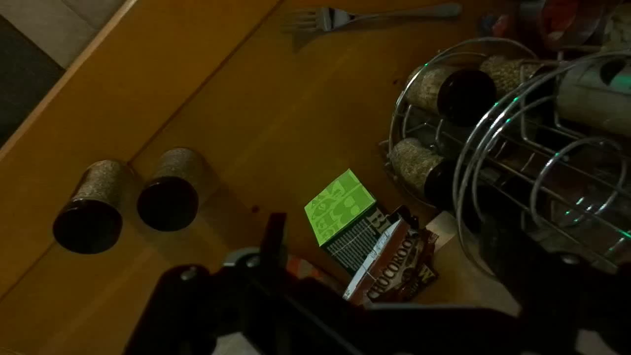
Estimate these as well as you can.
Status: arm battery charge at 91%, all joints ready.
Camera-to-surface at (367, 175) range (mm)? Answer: Around 414 millimetres
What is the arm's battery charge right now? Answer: The arm's battery charge is at 91%.
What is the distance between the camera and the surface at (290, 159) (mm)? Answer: Around 386 millimetres
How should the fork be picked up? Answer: Grip it by the handle rather than by the tines.
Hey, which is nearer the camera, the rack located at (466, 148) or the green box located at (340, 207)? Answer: The rack
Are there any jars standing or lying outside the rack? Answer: Yes, on the left.
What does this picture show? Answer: A dimly lit wooden surface holds spice jars, a metal wire rack, a fork and some packaged items, with a dark gripper at the bottom edge.
